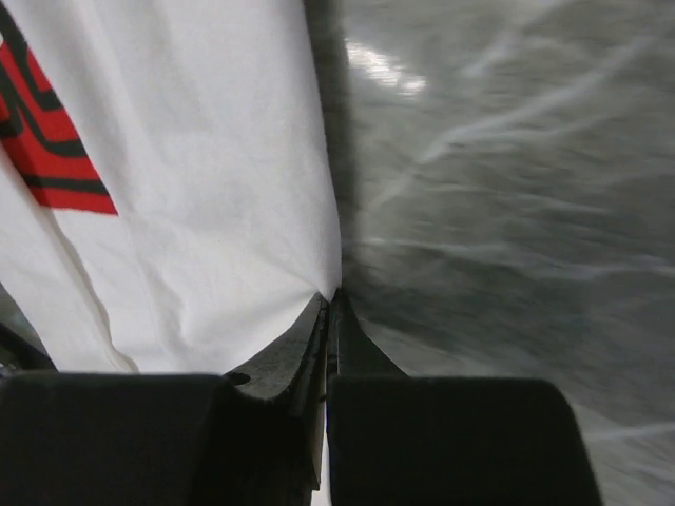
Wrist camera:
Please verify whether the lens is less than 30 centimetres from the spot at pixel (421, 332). Yep.
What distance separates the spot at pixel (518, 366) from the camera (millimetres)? About 132 millimetres.
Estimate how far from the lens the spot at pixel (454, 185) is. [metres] About 0.106 metres.
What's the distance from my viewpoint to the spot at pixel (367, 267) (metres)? About 0.136 metres.
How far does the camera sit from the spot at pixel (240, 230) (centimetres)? About 14.8 centimetres.
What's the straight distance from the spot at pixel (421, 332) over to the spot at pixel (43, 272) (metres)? About 0.232 metres.
